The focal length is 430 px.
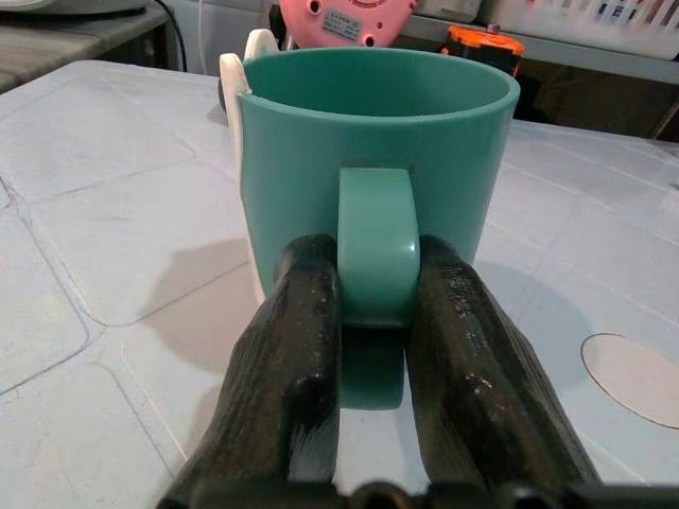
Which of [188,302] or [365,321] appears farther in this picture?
[188,302]

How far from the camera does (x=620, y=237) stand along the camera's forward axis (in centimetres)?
29.4

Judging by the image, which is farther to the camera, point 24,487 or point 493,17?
point 493,17

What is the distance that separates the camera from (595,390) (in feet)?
0.56

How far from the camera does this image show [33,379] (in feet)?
0.45

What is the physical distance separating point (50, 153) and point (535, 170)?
1.213 feet

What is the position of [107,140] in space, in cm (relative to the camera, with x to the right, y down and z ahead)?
(-15.8, -7.5, 29.2)

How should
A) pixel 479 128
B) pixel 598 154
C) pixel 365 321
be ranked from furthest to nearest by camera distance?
pixel 598 154 → pixel 479 128 → pixel 365 321

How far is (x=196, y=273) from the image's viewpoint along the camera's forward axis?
7.57 inches

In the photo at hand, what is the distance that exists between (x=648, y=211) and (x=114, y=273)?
38.0 centimetres

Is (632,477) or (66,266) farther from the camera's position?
(66,266)

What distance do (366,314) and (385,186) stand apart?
2.7 cm

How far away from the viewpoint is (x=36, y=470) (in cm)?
11.6

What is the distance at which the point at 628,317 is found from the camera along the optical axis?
0.22 metres

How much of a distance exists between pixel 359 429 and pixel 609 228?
258 millimetres

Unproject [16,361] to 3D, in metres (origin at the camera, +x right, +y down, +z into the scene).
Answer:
(-0.107, 0.037, 0.143)

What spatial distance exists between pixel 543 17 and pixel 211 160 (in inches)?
15.25

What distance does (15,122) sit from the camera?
29.5 centimetres

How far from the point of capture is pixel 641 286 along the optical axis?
24.4 cm

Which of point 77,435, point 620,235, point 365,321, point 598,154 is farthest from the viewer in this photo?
point 598,154

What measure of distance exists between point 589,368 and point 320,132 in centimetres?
16.1

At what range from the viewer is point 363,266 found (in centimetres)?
7.5

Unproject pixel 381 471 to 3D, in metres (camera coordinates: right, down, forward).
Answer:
(0.012, 0.065, 0.126)
